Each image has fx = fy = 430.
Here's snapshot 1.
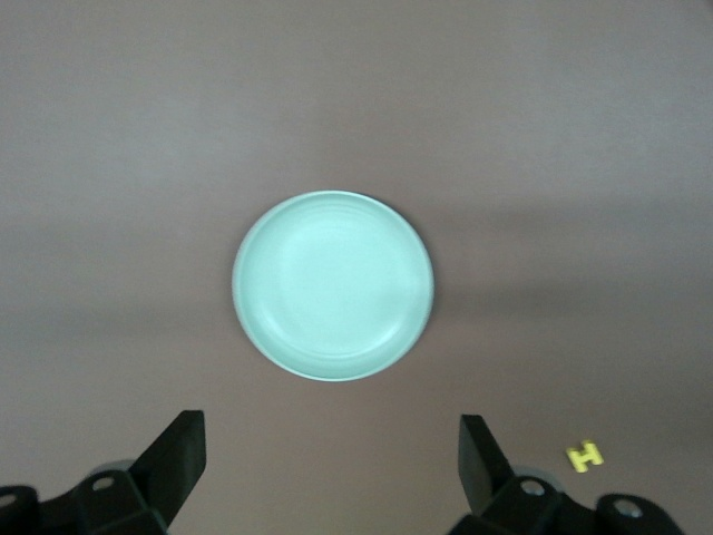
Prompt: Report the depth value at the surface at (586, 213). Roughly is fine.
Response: 449 millimeters.

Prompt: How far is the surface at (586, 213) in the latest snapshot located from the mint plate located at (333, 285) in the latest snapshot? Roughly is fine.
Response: 276 millimeters.

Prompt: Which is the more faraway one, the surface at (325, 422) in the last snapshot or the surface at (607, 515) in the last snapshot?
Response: The surface at (325, 422) in the last snapshot.

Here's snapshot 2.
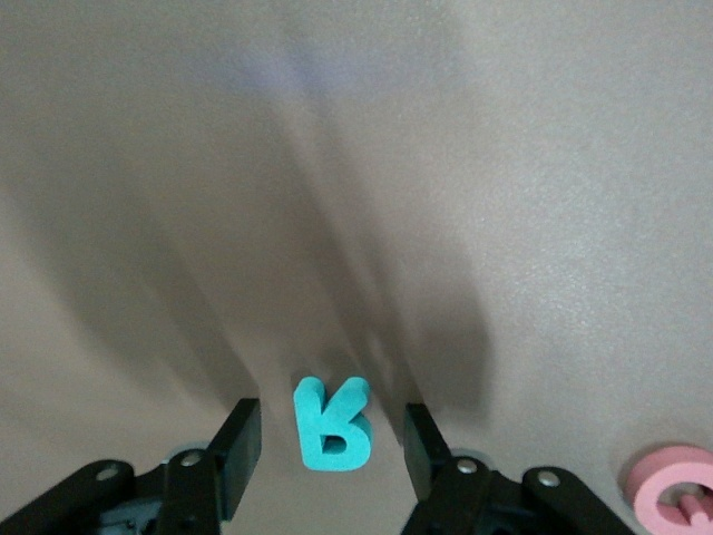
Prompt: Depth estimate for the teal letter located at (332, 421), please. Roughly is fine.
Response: 149 millimeters.

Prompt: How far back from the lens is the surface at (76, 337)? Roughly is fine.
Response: 160 millimeters.

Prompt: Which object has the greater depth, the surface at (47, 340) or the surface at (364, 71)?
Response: The surface at (47, 340).

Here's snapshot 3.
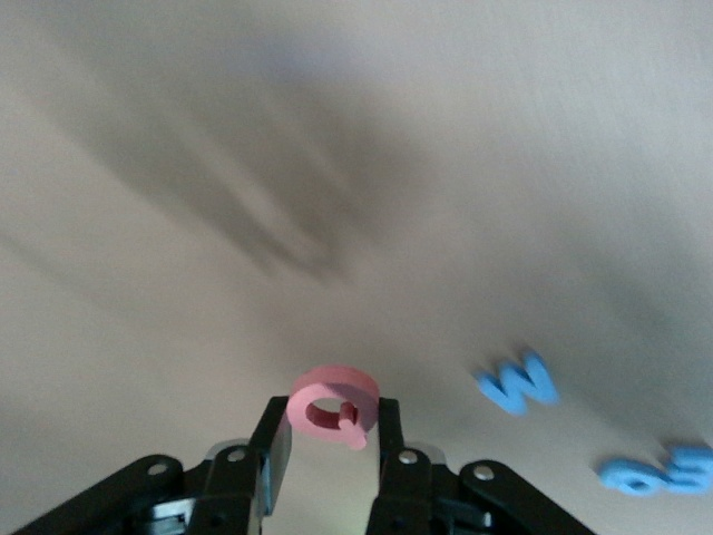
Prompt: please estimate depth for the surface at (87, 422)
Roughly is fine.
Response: 341 millimeters.

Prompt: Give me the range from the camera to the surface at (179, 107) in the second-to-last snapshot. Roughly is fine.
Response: 131 millimeters.

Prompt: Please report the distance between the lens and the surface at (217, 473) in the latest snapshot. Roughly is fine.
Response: 108 millimeters.

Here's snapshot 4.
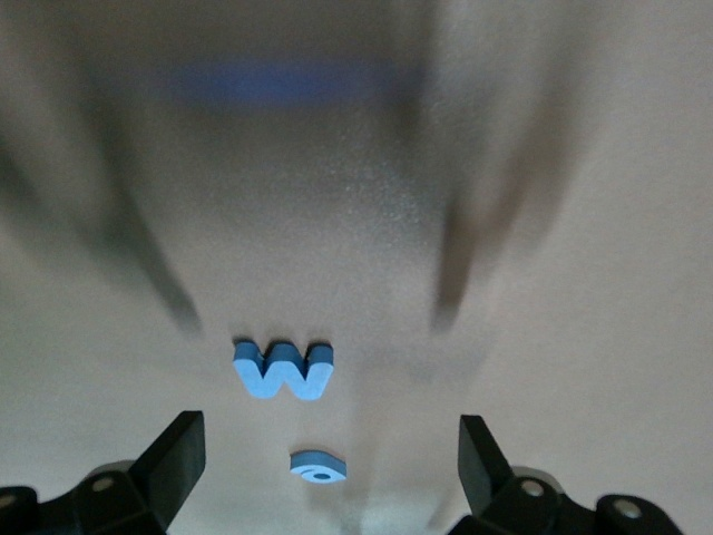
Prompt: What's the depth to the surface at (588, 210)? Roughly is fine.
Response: 121 millimeters.

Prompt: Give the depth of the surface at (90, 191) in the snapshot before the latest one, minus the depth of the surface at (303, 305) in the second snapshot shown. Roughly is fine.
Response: 72 millimeters.

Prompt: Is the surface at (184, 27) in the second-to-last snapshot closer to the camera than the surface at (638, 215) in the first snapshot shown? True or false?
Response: True.

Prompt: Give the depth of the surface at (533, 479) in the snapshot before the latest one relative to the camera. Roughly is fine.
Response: 303 millimeters.

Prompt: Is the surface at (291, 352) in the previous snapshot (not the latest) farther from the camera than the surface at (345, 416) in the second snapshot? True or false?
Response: True.

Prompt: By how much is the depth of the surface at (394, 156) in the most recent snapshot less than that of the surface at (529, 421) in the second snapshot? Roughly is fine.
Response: 38 millimeters.

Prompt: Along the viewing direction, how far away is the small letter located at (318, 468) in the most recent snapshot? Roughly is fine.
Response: 250 millimeters.

